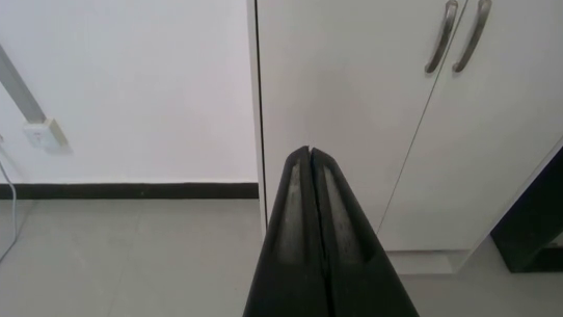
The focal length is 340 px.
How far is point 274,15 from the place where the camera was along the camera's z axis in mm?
400

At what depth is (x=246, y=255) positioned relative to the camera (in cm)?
94.5

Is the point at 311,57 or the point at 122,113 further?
the point at 122,113

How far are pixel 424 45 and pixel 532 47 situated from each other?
143 millimetres

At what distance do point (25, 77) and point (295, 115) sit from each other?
670 mm

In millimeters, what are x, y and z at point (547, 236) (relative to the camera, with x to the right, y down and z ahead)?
(599, 176, 761)

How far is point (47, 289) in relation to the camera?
0.88 meters

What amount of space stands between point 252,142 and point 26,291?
27.68 inches

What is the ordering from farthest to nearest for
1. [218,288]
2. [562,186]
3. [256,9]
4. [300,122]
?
[218,288] > [562,186] > [300,122] > [256,9]

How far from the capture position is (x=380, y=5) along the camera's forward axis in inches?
15.73

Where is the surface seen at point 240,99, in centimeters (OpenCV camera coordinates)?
(-9.9, -14.1, 82.4)

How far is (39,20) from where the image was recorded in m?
0.70

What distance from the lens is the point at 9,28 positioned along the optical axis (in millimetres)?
707

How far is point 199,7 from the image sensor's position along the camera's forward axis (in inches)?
26.78

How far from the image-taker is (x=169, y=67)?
76.6 centimetres

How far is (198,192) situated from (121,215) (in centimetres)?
24.1

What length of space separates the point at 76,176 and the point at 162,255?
354 mm

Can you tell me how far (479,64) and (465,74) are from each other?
0.75 inches

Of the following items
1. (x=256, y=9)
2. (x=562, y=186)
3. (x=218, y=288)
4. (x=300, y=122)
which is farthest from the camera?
(x=218, y=288)

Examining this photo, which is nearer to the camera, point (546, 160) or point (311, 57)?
point (311, 57)

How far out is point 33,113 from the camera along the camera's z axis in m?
0.83

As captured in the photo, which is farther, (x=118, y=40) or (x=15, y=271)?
(x=15, y=271)

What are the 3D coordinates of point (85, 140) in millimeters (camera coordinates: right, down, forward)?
(-521, -46, 909)
